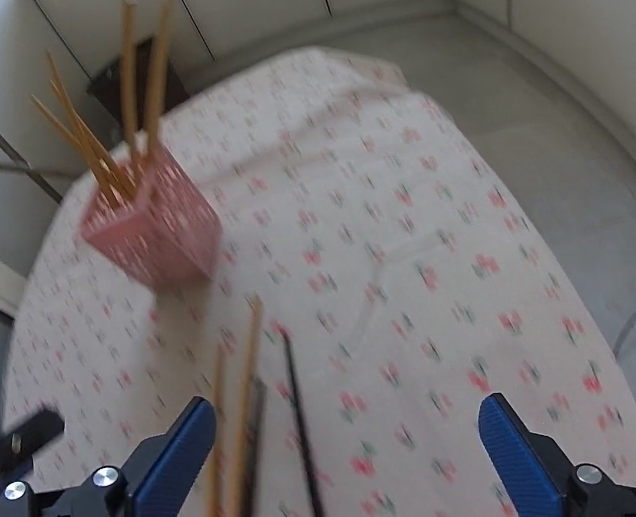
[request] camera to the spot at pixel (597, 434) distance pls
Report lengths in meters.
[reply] 0.149
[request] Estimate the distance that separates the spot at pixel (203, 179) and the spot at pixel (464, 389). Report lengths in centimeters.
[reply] 31.8
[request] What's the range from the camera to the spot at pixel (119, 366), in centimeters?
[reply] 28.4
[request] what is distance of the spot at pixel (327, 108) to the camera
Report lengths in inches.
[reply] 14.6
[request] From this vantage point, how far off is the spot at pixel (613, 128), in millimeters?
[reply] 548
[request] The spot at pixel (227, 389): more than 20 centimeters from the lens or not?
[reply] yes
